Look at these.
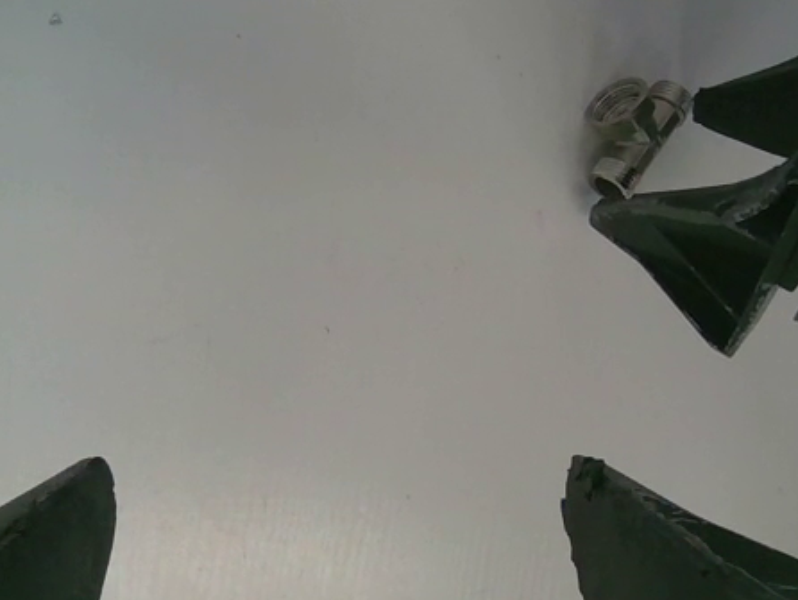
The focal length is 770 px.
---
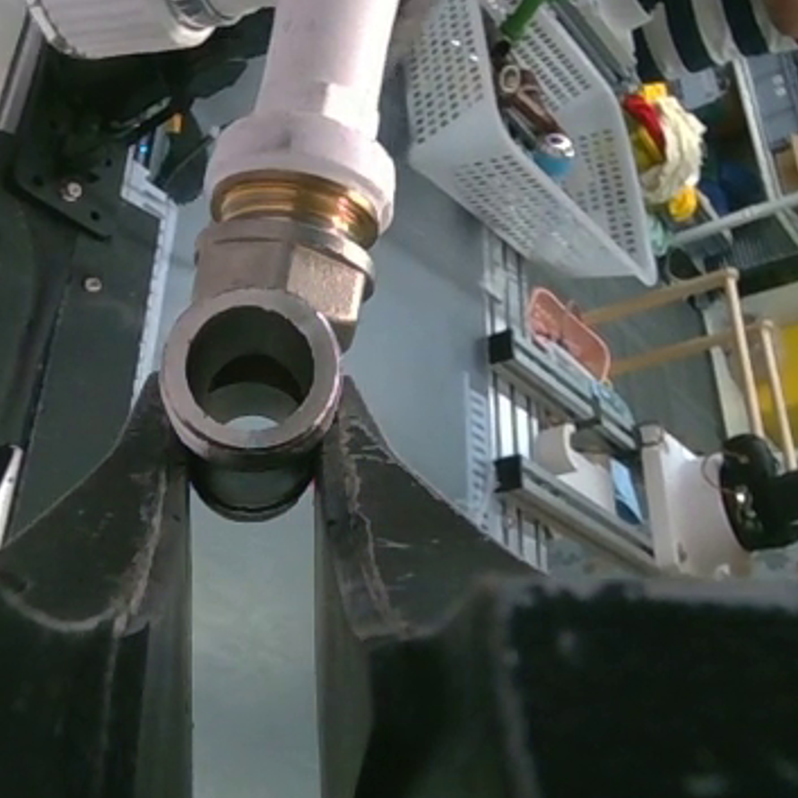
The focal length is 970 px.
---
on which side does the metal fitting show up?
left
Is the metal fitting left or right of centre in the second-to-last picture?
right
